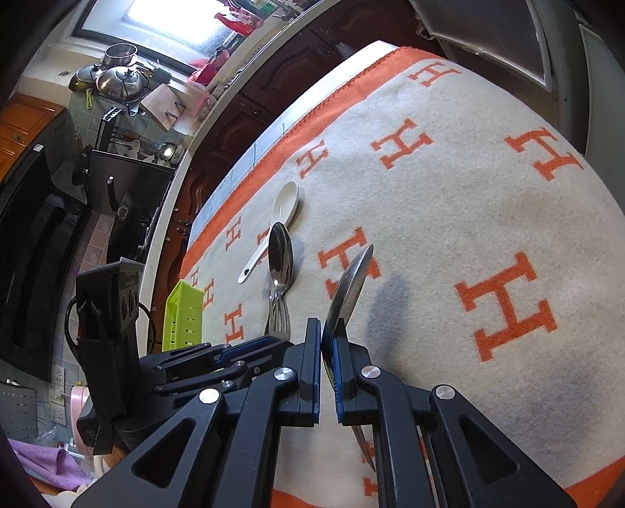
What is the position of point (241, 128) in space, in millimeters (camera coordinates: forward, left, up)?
(843, 345, 590)

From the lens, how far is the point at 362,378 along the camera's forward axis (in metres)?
0.079

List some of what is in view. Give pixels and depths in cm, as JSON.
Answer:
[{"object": "tray", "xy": [184, 313], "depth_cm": 33.9}, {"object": "short steel soup spoon", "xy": [352, 281], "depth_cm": 12.7}]

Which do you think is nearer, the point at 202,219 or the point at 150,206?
the point at 202,219

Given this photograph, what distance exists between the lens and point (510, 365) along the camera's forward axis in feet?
0.282

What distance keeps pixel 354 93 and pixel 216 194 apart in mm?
425

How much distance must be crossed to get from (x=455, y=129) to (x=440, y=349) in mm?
158

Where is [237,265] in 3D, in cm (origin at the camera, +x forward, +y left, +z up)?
(31.4, 11.8, 0.4)

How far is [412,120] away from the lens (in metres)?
0.173

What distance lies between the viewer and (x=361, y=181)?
0.643ft

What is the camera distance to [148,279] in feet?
1.806

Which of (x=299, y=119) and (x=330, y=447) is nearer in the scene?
(x=330, y=447)

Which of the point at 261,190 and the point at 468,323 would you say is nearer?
the point at 468,323

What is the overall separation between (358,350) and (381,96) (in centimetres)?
25.5

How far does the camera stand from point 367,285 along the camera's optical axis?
16.4 cm

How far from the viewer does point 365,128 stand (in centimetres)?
21.2

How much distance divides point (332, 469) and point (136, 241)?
40.27 inches

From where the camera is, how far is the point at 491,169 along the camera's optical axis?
0.385 feet
